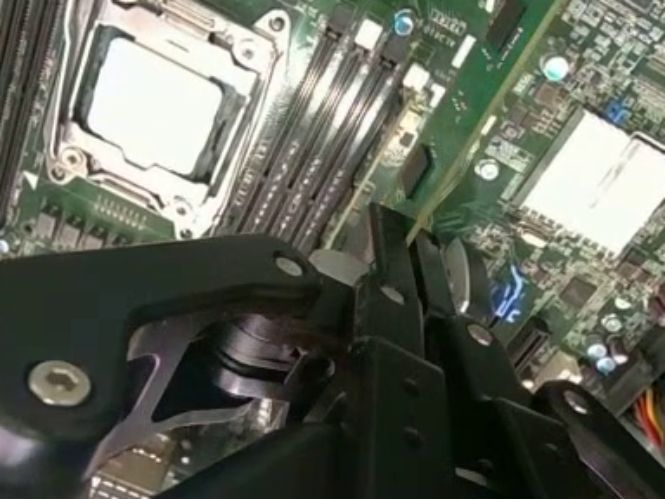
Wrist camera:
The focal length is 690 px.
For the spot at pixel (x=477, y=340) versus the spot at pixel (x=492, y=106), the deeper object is the spot at pixel (x=492, y=106).
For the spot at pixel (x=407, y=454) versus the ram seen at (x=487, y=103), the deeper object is the ram seen at (x=487, y=103).
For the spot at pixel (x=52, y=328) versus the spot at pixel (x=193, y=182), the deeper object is the spot at pixel (x=193, y=182).
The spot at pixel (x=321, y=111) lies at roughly 25.5 centimetres from the camera.
